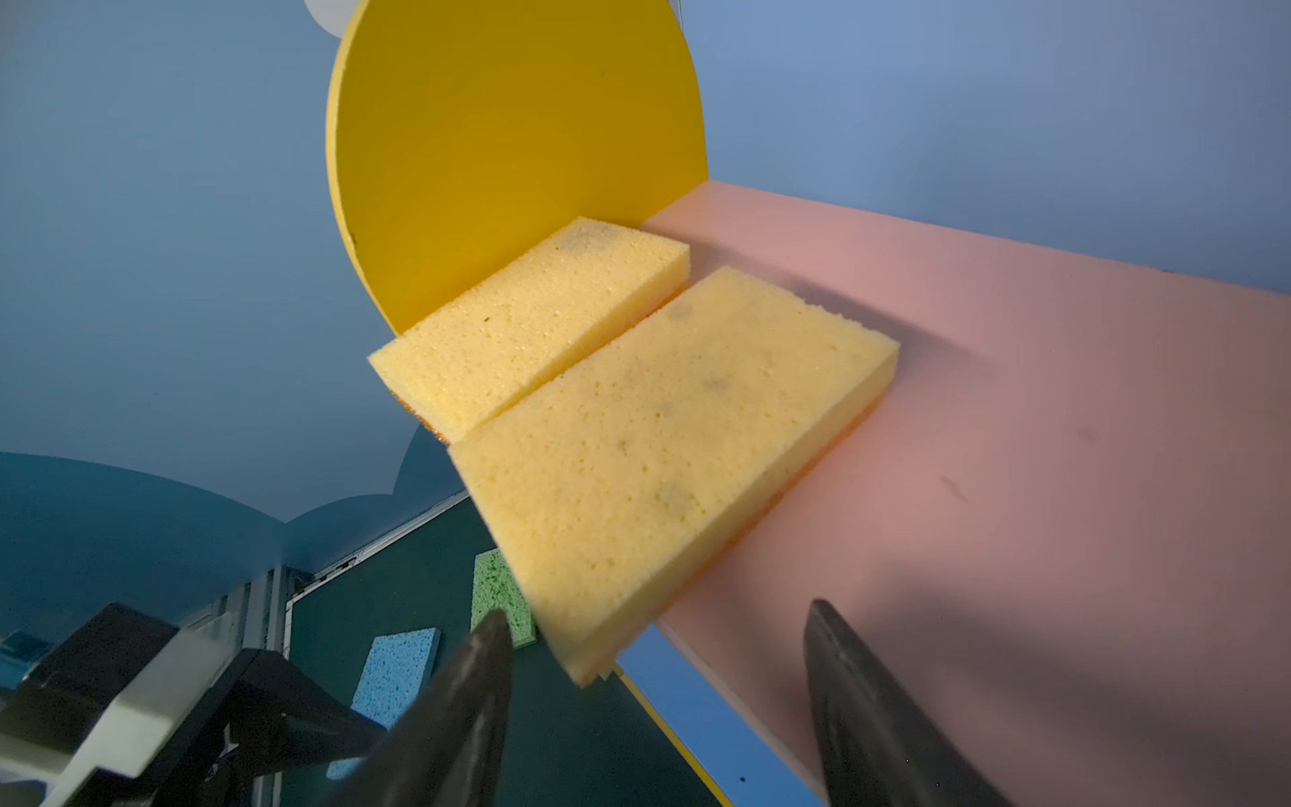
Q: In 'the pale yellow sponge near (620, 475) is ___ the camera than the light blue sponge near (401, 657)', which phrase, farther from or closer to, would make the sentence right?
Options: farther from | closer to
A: closer to
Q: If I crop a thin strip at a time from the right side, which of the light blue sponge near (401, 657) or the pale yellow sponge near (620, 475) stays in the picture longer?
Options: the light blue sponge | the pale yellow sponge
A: the light blue sponge
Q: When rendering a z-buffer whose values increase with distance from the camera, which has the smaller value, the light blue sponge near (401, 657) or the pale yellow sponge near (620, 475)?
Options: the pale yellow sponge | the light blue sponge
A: the pale yellow sponge
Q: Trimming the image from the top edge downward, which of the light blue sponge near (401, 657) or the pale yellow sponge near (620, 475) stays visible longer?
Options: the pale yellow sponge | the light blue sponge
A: the light blue sponge
